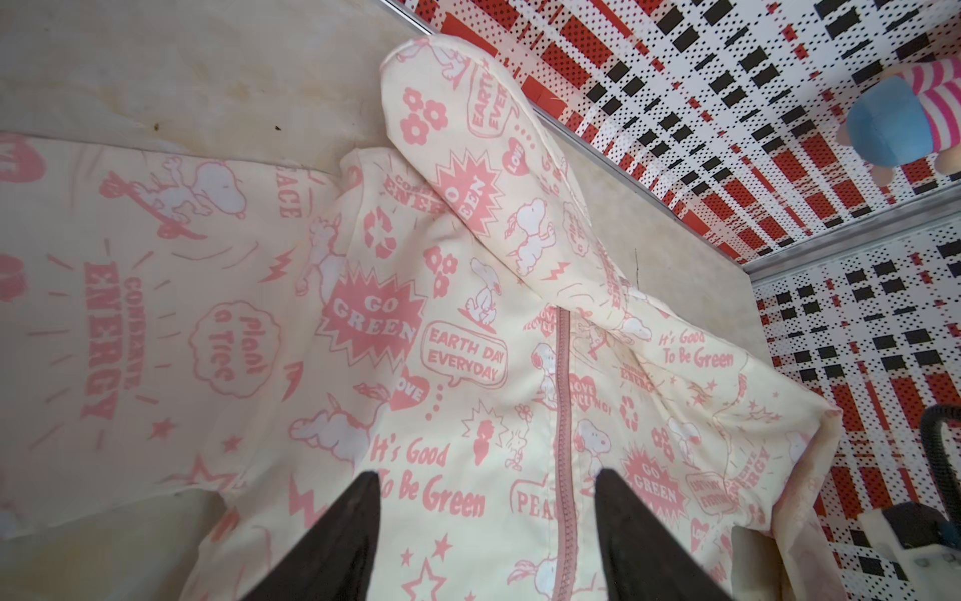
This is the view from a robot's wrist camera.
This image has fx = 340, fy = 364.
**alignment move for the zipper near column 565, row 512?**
right 57 mm; down 146 mm

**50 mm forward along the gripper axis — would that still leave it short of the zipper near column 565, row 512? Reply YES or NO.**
YES

